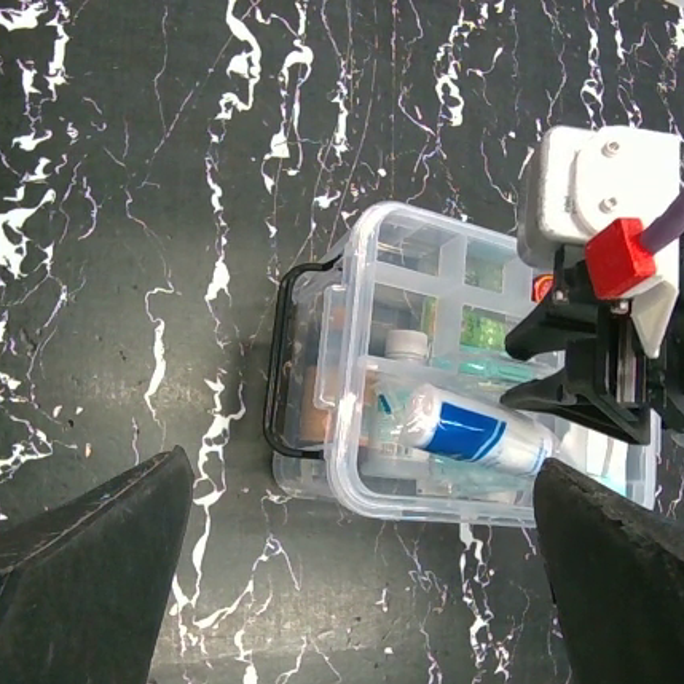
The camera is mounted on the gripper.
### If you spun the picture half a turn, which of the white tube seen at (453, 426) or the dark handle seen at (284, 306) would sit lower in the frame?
the dark handle

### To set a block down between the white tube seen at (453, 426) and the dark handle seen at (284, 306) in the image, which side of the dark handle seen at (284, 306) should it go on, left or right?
right

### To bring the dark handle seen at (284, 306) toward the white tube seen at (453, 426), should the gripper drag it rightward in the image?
yes

